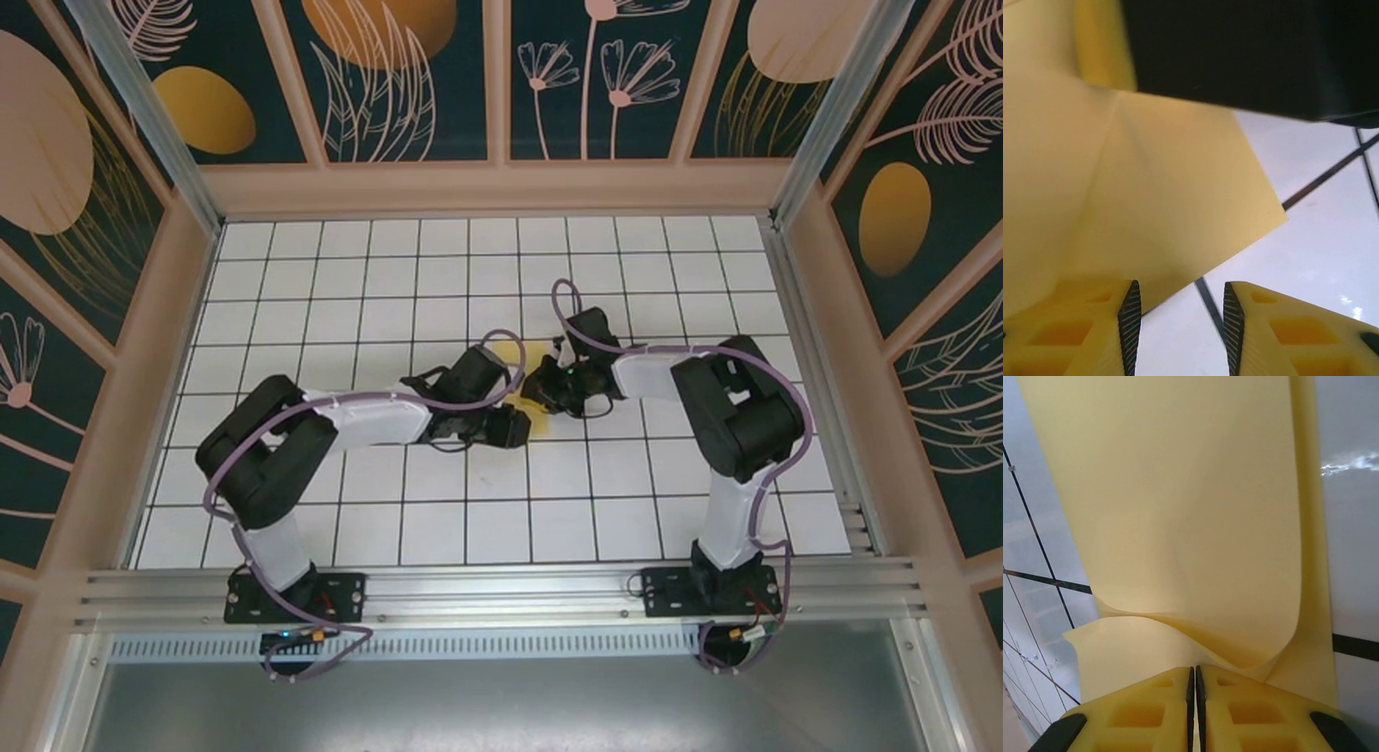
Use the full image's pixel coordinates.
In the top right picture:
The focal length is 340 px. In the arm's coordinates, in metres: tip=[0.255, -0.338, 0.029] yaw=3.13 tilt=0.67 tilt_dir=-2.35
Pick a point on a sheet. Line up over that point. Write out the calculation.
Sheet: pixel (1017, 163)
Going straight down, the gripper lands at: (1154, 278)
Gap right in the image ~ -0.040 m
Gap up in the image ~ 0.037 m
Image right, in the arm's axes = (cos(yaw), sin(yaw)) = (cos(3.13), sin(3.13)) = (-1.000, 0.012)
Image up, in the arm's axes = (-sin(yaw), cos(yaw)) = (-0.012, -1.000)
Move = gap right * image right + gap up * image up = -0.040 * (-1.000, 0.012) + 0.037 * (-0.012, -1.000) = (0.040, -0.037) m
Target = tip + move = (0.255, -0.338) + (0.040, -0.037) = (0.295, -0.375) m
Length of the move = sqrt(0.040**2 + (-0.037)**2) = 0.054 m
Lined up before the move (within 0.02 m)? 0.054 >= 0.02, so no
